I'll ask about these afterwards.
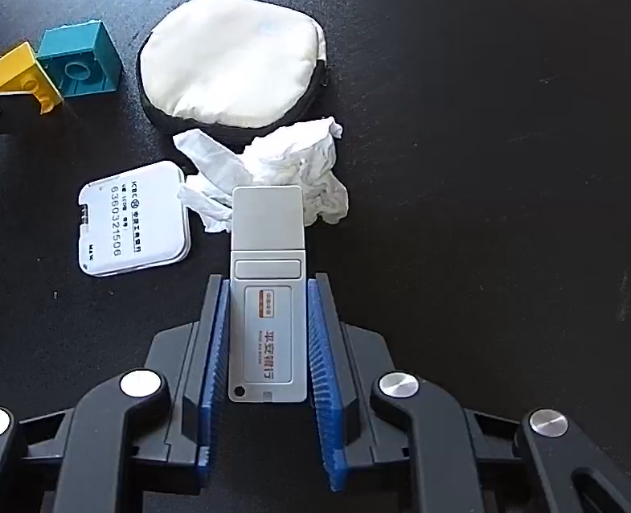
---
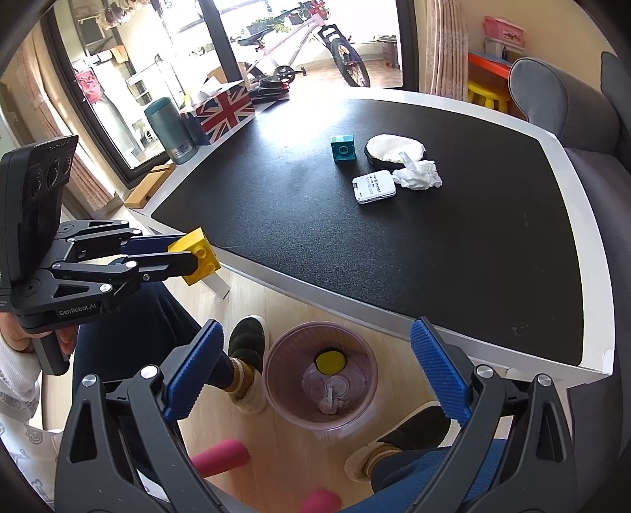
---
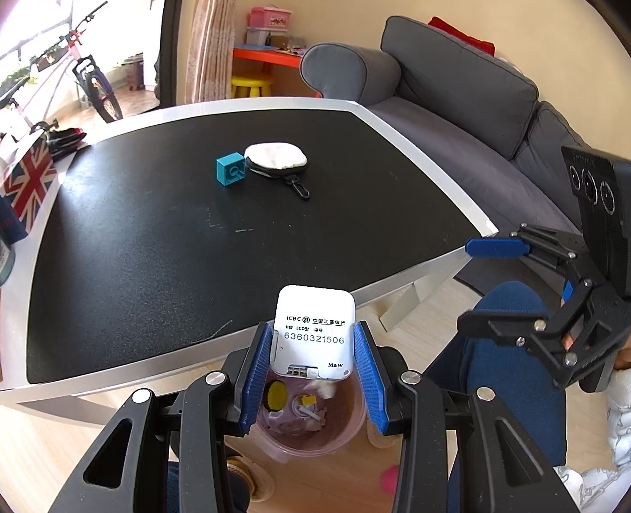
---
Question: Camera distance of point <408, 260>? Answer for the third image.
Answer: 0.284 m

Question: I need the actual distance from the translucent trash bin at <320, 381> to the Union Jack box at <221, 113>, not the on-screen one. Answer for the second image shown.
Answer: 0.684 m

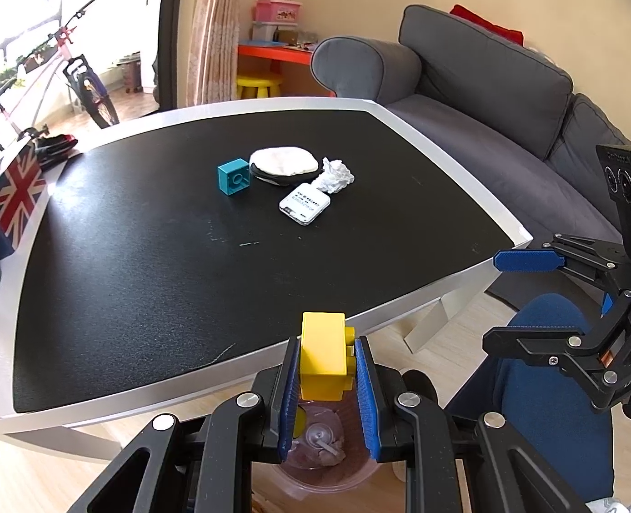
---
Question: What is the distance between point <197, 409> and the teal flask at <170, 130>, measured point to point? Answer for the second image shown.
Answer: 0.744 m

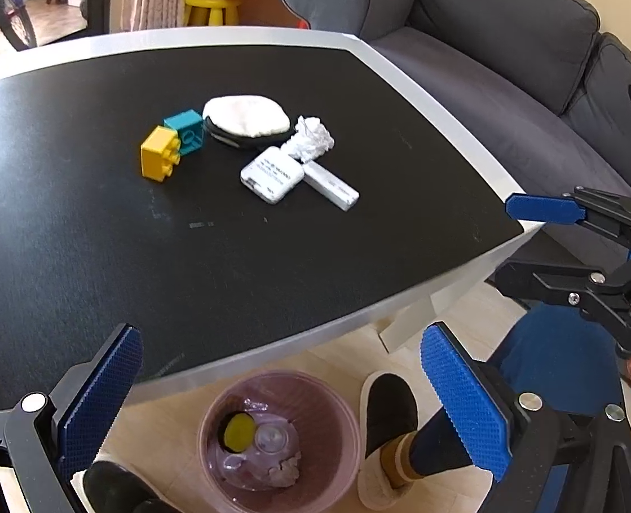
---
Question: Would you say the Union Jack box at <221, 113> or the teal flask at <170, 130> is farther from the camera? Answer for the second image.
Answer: The Union Jack box

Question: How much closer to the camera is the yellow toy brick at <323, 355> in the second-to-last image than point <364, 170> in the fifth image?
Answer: 0.236 m

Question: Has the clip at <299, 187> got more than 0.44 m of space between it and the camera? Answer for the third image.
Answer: Nope

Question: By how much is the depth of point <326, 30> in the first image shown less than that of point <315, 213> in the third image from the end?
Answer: 0.077 m

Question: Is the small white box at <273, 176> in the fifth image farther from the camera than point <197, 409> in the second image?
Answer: Nope

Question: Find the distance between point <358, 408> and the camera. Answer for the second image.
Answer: 0.349 m

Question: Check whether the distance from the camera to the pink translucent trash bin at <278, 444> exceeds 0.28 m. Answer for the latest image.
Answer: Yep

